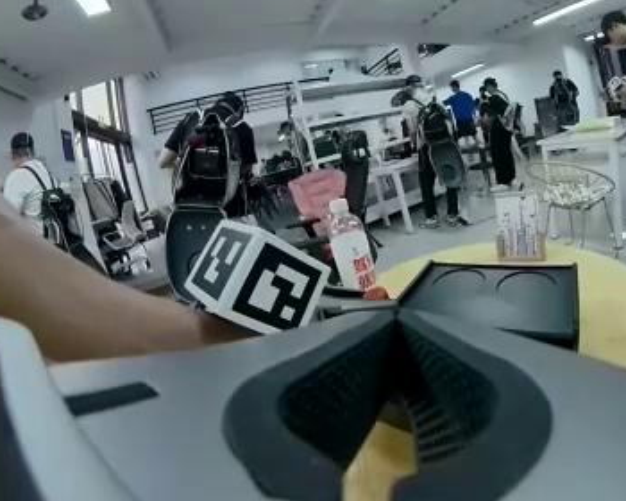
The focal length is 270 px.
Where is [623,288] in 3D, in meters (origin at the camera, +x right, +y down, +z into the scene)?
(0.461, 0.099, 0.252)

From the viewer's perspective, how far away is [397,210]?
325.6cm

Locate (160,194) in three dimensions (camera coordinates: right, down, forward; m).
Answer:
(-4.290, -1.349, 7.453)

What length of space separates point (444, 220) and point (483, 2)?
3.410 metres

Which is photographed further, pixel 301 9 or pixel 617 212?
pixel 301 9

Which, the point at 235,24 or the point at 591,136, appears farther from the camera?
the point at 235,24

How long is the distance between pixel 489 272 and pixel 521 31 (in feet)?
18.023

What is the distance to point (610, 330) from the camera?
8.82 inches

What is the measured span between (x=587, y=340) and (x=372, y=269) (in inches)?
13.85

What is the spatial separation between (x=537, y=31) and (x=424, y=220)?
4268 millimetres

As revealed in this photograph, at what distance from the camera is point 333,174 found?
293.4cm

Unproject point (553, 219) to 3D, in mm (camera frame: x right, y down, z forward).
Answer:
(1772, -143, 1498)

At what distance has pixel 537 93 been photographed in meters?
2.949

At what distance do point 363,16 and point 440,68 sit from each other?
196.6 cm

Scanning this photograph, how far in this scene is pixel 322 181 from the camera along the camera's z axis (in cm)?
290.8

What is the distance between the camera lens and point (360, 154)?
4.782 feet

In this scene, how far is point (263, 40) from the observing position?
2.871m

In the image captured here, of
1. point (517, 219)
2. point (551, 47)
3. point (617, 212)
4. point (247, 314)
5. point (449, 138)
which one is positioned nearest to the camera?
point (247, 314)

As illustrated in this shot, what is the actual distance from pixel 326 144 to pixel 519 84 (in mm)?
3679

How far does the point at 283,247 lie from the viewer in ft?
0.690

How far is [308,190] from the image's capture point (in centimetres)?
287.5

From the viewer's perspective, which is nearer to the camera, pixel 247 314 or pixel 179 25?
pixel 247 314

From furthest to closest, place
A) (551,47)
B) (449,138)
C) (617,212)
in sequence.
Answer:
(551,47)
(449,138)
(617,212)
